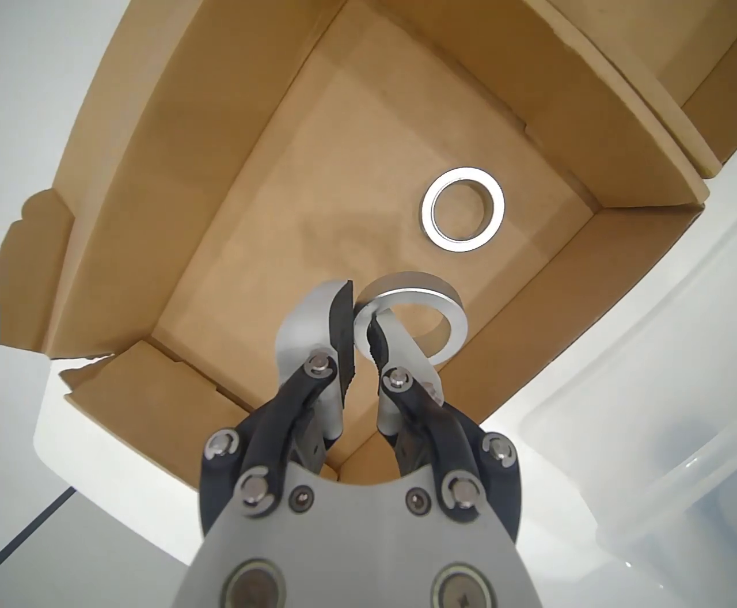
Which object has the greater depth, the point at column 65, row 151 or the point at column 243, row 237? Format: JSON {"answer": "point at column 65, row 151"}
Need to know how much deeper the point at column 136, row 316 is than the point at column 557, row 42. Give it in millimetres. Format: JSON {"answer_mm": 106}
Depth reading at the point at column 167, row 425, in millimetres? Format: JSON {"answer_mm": 194}
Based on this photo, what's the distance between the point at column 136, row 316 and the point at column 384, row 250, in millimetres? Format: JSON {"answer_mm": 196}
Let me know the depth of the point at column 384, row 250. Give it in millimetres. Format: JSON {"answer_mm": 190}
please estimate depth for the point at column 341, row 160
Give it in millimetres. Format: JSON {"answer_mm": 177}
